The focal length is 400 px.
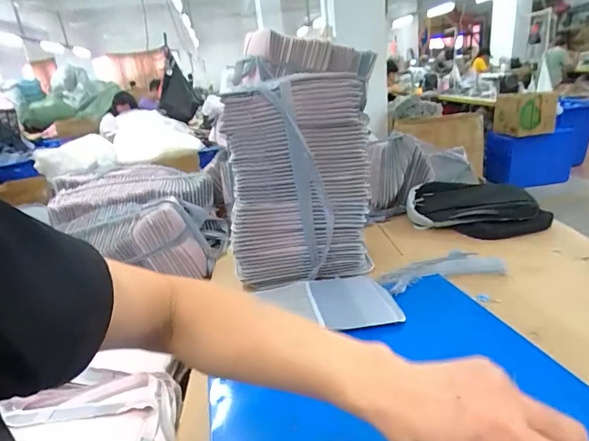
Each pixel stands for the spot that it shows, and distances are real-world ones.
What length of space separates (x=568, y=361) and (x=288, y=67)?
1038 millimetres

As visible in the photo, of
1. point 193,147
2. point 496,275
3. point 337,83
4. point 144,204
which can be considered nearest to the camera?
point 337,83

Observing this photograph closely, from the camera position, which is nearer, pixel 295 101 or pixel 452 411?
pixel 452 411

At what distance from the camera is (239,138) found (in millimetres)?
890

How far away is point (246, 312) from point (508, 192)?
43.77 inches

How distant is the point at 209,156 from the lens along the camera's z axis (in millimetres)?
2636

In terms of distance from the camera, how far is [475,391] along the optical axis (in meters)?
0.273

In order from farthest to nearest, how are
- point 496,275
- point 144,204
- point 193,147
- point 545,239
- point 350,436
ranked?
1. point 193,147
2. point 144,204
3. point 545,239
4. point 496,275
5. point 350,436

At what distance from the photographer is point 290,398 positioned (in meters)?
0.629

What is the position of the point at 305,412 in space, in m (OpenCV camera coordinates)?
(0.017, 0.297, 0.618)

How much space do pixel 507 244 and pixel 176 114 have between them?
2.159m

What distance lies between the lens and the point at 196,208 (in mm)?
1260

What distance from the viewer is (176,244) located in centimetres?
106.7

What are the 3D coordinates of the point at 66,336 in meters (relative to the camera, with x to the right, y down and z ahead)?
(-0.154, 0.078, 0.270)

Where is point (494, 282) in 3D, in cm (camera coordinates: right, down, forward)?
(45.8, 14.3, 91.4)

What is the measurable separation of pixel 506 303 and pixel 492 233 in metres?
0.339

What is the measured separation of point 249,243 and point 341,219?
232 millimetres

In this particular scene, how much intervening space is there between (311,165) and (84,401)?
2.084 feet

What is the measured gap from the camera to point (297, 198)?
92.3cm

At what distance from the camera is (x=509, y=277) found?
0.910 meters

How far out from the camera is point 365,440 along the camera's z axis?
1.894ft

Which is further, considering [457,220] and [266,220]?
[457,220]
